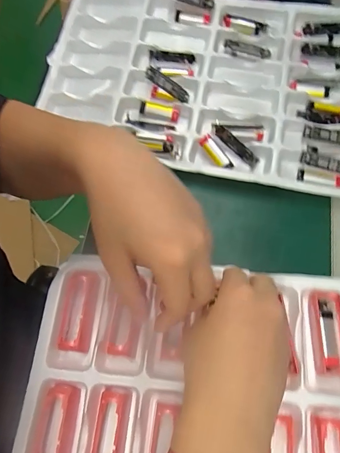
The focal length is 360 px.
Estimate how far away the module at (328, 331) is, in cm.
35.5
